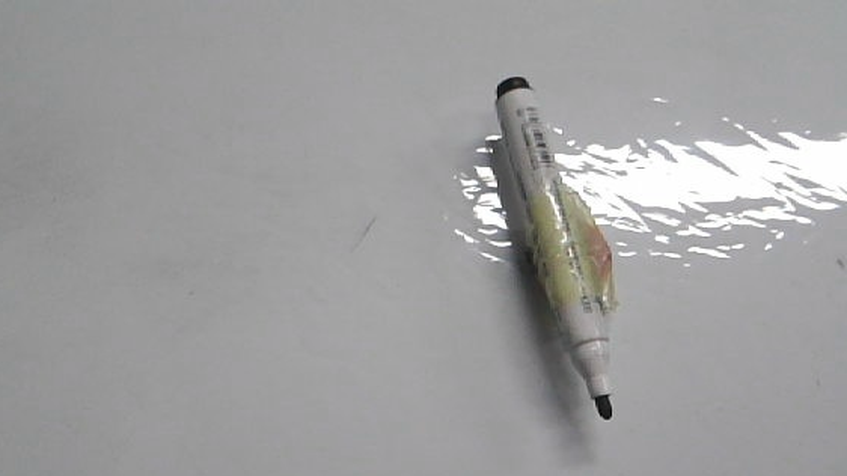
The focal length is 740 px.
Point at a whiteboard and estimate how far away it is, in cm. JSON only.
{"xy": [219, 302], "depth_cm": 27.1}
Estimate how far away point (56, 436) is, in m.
0.252
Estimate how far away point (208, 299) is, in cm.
27.1
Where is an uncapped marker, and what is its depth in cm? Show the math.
Position in the image: (555, 246)
Edge pixels: (531, 261), (600, 229)
Span in pixels = sqrt((600 - 531)**2 + (261 - 229)**2) = 76 px
Physical span ~ 2.8 cm
Distance = focal length * physical span / span in pixels = 740 * 2.8 / 76 = 27.3 cm
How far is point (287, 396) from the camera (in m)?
0.261
